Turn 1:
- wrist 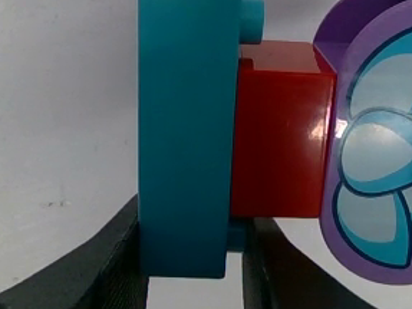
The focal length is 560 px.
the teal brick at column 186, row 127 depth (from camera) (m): 0.110
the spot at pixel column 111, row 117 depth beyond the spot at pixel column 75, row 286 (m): 0.131
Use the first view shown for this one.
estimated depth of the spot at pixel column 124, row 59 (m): 0.213
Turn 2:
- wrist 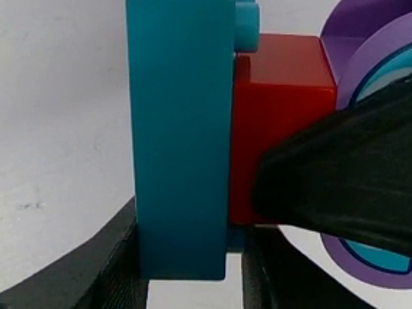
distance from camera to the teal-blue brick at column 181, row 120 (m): 0.111
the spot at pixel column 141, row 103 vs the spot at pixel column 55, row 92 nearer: spot at pixel column 141, row 103
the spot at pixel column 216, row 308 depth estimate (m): 0.297
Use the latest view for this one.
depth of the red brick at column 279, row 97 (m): 0.109
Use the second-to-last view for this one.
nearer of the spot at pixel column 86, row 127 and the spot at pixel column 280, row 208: spot at pixel column 280, row 208
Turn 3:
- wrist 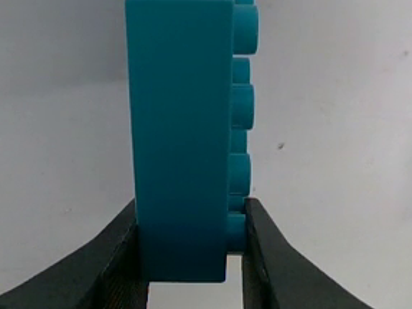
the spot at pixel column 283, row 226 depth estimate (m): 0.265
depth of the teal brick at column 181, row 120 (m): 0.111
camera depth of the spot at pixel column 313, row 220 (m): 0.271
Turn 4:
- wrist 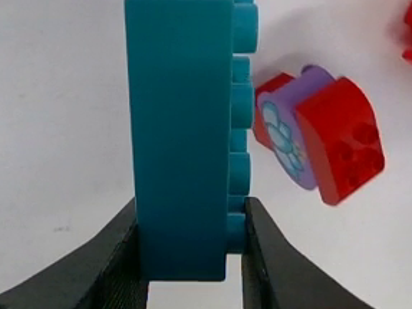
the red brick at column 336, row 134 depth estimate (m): 0.264
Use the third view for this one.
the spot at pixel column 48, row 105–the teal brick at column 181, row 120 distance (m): 0.080
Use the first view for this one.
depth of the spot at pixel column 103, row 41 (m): 0.208
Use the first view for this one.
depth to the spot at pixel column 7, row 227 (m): 0.218
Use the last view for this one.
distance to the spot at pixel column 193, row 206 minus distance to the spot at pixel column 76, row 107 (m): -0.155
